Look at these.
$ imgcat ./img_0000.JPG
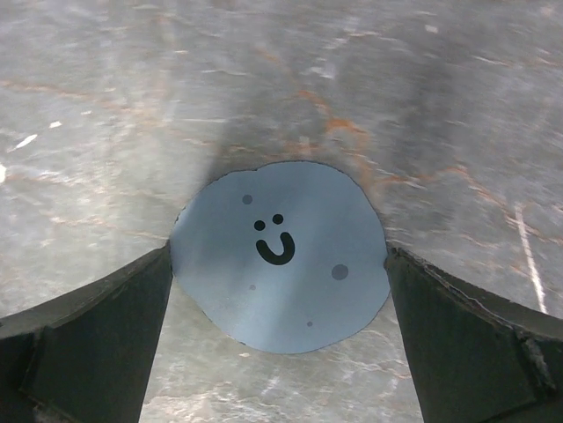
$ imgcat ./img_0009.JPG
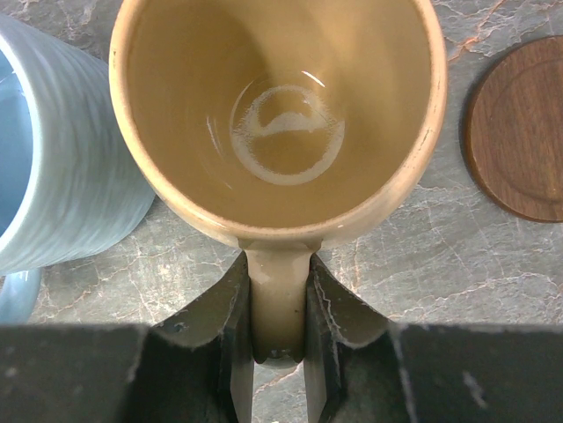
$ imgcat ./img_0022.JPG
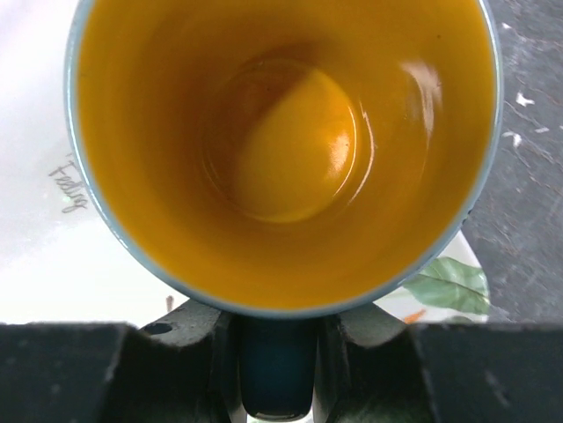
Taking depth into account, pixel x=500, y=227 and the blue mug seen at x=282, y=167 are 171 millimetres apart.
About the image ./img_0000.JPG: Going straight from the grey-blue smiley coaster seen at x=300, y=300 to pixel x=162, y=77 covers 101 millimetres.
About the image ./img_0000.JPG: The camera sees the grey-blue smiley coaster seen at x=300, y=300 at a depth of 158 millimetres.
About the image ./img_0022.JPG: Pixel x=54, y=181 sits 221 millimetres from the camera.
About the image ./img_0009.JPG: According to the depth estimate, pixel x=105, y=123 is 137 millimetres from the camera.
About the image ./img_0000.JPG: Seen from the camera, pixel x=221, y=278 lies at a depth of 155 millimetres.
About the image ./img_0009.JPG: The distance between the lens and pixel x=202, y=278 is 200 millimetres.
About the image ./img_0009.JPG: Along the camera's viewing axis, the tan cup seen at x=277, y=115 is 159 millimetres out.
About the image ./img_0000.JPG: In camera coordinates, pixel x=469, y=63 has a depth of 134 millimetres.
